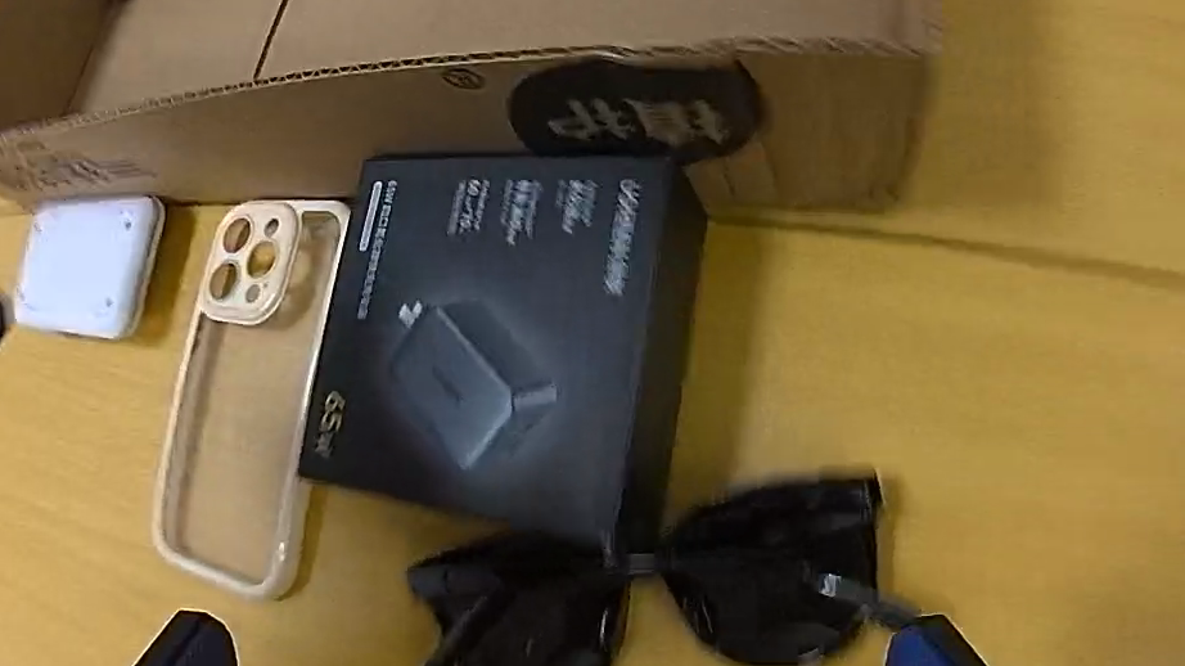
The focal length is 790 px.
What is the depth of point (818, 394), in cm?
21.6
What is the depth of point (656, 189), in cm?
20.0
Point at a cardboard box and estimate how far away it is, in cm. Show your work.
Position in the image: (510, 310)
Edge pixels: (476, 514), (533, 157)
Size in pixels = sqrt((533 - 476)**2 + (514 - 157)**2) = 362 px
Actual size ~ 9.7 cm
Depth = focal length * actual size / size in pixels = 790 * 9.7 / 362 = 21.2 cm
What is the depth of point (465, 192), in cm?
21.8
